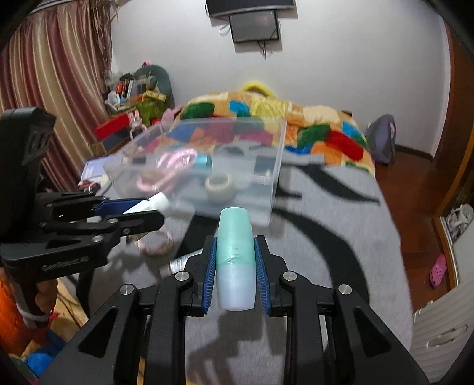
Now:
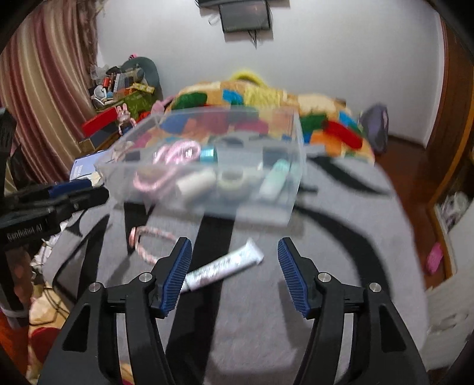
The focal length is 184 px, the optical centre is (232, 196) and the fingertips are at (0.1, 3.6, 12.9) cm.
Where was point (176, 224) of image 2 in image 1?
[170, 221]
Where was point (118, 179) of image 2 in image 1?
[125, 180]
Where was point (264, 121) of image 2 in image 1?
[269, 132]
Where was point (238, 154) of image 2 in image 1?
[233, 161]
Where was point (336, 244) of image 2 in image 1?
[312, 246]
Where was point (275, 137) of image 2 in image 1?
[276, 147]
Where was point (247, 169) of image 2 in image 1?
[235, 175]
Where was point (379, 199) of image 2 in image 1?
[364, 206]
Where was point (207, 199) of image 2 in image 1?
[198, 200]
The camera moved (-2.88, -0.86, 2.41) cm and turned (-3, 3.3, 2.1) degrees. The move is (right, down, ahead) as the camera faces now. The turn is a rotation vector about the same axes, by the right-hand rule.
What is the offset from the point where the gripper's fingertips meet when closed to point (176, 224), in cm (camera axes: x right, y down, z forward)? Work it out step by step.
In image 1: (170, 221)
Lens distortion: small
Without the rotation = (170, 221) rotated by (3, -3.3, -2.1) degrees = (159, 214)
Parallax in x = 159 − 176 = -17 px
Pixels from centre = 159 − 232 = -73 px
Depth = (focal length × move right − pixels from centre × move ahead) ÷ parallax = (184 × (-2.88) − (-73) × 2.41) ÷ (-17) = (-529.92 − (-175.93)) ÷ (-17) = -353.99 ÷ (-17) = 20.8 cm
Right of the camera ≈ -6.6 cm
Down from the camera ≈ 3.3 cm
Offset = (right, down, depth) − fingertips = (-6.6, 3.3, 20.8) − (0.1, 3.6, 12.9) = (-6.7, -0.3, 7.9) cm
Would the fingertips close on that exact spot? no
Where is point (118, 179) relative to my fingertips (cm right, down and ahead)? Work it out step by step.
In image 1: (125, 180)
Lens distortion: too large to triangulate
Depth by eye ≈ 20.1 cm
Right of the camera ≈ -14.6 cm
Down from the camera ≈ -2.3 cm
Offset = (right, down, depth) − fingertips = (-14.6, -2.3, 20.1) − (0.1, 3.6, 12.9) = (-14.7, -5.9, 7.2) cm
Would the fingertips close on that exact spot? no
